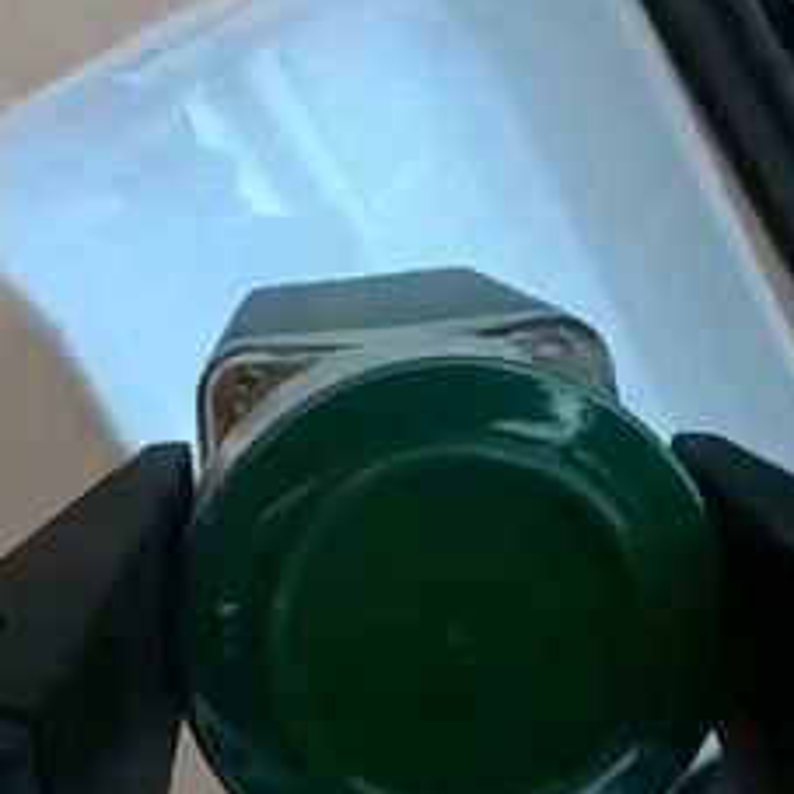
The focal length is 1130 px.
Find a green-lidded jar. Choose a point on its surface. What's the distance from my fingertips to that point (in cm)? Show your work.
Where the fingertips would meet: pixel (424, 485), depth ≈ 10.9 cm
Green-lidded jar: pixel (449, 610), depth ≈ 8.4 cm
Forward = object depth − fingertip depth = 8.4 − 10.9 = -2.5 cm
Right of the fingertips ≈ -0.1 cm
Down from the fingertips ≈ 0.5 cm
Distance = √(forward² + right² + down²) = √((-2.5)² + (-0.1)² + 0.5²) = 2.6 cm
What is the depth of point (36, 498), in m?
0.302
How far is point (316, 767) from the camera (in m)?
0.085
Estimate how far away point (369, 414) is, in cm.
8.4
